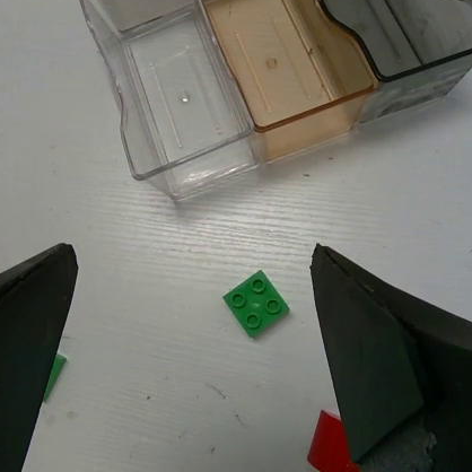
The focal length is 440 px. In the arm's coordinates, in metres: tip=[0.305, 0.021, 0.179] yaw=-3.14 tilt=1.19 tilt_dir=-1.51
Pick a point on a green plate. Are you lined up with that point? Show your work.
Green plate: pixel (255, 304)
Going straight down, the gripper lands at: (234, 300)
Error right in the picture ≈ 0.014 m
Error up in the picture ≈ -0.003 m
Picture right, in the arm's axes = (cos(yaw), sin(yaw)) = (cos(-3.14), sin(-3.14)) = (-1.000, -0.002)
Picture up, in the arm's axes = (-sin(yaw), cos(yaw)) = (0.002, -1.000)
Move = error right · picture right + error up · picture up = 0.014 · (-1.000, -0.002) + (-0.003) · (0.002, -1.000) = (-0.014, 0.003) m
Goal = tip + move = (0.305, 0.021) + (-0.014, 0.003) = (0.291, 0.024) m
Length of the move = √((-0.014)² + 0.003²) = 0.014 m
Lined up (within 0.02 m)? 0.014 < 0.02, so yes
